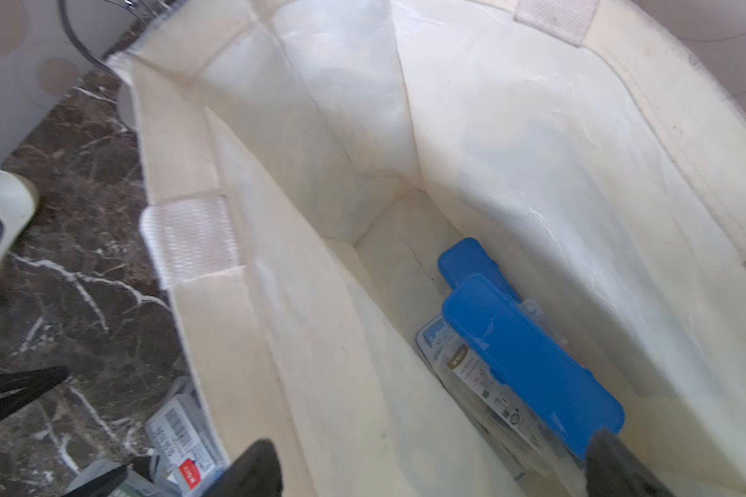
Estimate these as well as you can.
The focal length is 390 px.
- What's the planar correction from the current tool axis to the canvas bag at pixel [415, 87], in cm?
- 1.3 cm left, then 5.1 cm up.
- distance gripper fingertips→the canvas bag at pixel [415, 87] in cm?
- 23.6 cm.
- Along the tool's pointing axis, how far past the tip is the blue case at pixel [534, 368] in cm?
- 16.9 cm.
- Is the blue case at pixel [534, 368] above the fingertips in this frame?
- Yes.
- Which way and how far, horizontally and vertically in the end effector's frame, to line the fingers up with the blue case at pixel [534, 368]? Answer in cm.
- 8.0 cm right, then 13.8 cm down.
